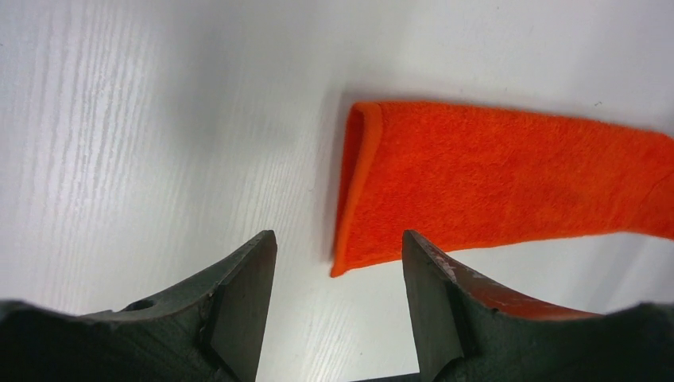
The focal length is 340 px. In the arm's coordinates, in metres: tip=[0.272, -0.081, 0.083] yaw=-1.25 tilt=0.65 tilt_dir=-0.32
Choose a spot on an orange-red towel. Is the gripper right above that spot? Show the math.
Orange-red towel: pixel (485, 177)
Spot straight below the gripper: (288, 180)
Offset right in the picture ~ 0.158 m
Offset up in the picture ~ -0.019 m
Picture right, in the arm's axes = (cos(yaw), sin(yaw)) = (cos(-1.25), sin(-1.25)) = (0.315, -0.949)
Picture up, in the arm's axes = (-sin(yaw), cos(yaw)) = (0.949, 0.315)
Move = offset right * picture right + offset up * picture up = 0.158 * (0.315, -0.949) + (-0.019) * (0.949, 0.315) = (0.032, -0.156) m
Goal = tip + move = (0.272, -0.081) + (0.032, -0.156) = (0.304, -0.237) m
Length of the move = sqrt(0.032**2 + (-0.156)**2) = 0.159 m
Lined up (within 0.02 m)? 0.159 >= 0.02, so no
